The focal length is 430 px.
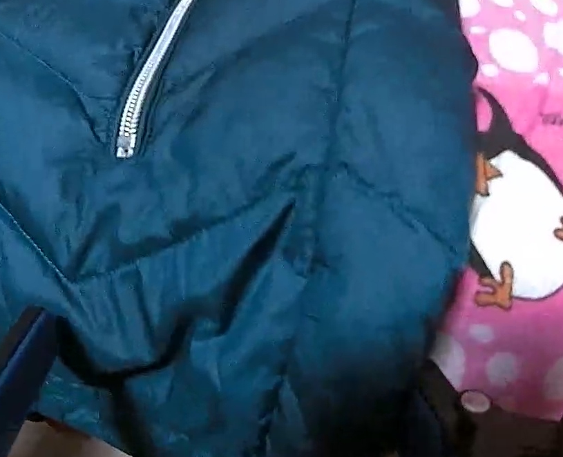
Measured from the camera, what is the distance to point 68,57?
14.0 centimetres

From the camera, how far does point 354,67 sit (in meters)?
0.103

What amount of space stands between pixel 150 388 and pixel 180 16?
12.7cm

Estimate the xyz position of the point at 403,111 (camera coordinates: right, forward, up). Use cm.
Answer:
(3.0, 9.6, 2.7)

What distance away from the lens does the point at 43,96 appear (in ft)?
0.427

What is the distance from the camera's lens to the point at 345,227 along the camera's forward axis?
0.299 feet

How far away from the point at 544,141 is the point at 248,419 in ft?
0.340

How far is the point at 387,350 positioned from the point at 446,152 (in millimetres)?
46

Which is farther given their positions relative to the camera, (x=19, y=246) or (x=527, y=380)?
(x=19, y=246)

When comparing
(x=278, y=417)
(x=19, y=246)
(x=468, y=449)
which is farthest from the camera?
(x=19, y=246)

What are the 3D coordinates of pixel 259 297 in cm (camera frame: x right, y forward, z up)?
(-0.5, 9.6, -1.6)

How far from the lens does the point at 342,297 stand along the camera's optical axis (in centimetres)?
8.8

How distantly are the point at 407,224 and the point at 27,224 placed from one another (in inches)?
4.21

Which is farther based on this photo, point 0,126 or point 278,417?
point 0,126

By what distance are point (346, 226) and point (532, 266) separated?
0.047m

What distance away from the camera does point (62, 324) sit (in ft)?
0.343

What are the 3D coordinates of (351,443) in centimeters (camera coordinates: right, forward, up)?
(1.8, 8.9, -5.0)

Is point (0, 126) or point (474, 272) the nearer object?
point (474, 272)

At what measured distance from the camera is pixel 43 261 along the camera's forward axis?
4.31 inches

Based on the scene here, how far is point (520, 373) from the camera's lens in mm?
84

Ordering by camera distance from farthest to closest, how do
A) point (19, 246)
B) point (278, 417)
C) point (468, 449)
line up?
point (19, 246), point (278, 417), point (468, 449)

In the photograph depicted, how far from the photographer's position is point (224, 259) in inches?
3.82
